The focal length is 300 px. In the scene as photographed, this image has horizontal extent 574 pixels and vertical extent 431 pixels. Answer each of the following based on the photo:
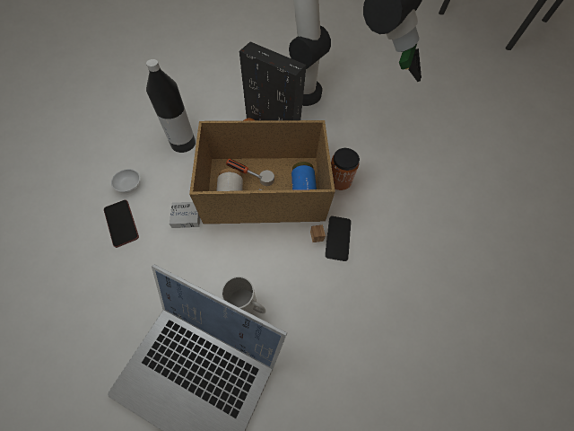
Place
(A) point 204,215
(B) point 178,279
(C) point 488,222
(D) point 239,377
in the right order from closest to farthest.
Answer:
(B) point 178,279 < (D) point 239,377 < (A) point 204,215 < (C) point 488,222

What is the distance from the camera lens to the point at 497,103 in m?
1.233

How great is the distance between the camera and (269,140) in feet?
3.186

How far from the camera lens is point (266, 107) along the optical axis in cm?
100.7

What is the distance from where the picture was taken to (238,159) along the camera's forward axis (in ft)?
3.420

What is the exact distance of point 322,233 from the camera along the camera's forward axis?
0.874 metres

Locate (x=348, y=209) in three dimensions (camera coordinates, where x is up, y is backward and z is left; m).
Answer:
(0.019, -0.965, -0.198)

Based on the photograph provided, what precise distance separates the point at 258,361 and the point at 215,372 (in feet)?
0.345

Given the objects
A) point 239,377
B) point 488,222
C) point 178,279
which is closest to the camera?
point 178,279

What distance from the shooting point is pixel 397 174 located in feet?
3.410

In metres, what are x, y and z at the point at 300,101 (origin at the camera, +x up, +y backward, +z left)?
(0.368, -0.963, -0.045)

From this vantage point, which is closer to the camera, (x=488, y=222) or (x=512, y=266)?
(x=512, y=266)

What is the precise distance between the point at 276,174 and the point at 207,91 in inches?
19.64

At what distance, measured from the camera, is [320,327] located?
0.789 m

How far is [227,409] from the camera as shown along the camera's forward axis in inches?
26.92

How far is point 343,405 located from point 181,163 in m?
0.860

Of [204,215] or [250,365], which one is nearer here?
[250,365]

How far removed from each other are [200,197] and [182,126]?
0.315 m

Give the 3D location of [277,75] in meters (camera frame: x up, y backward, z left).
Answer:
(0.409, -0.878, 0.028)

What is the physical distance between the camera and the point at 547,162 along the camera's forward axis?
1089mm

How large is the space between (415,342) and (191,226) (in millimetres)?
705

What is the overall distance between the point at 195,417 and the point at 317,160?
0.791 meters
